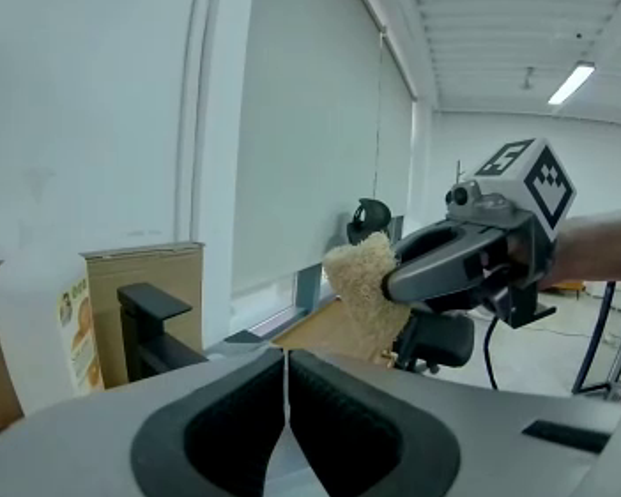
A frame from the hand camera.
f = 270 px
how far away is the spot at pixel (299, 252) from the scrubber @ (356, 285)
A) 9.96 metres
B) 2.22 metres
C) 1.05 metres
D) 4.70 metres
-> C
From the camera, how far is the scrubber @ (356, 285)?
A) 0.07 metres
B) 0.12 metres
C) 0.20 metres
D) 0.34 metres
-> C
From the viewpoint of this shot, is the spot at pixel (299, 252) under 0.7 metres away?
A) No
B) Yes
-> A
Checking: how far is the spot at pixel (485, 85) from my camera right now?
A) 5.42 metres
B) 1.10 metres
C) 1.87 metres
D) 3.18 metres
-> D
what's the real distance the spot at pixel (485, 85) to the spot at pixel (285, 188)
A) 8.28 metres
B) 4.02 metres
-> B
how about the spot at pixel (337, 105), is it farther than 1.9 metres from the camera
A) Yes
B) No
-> B
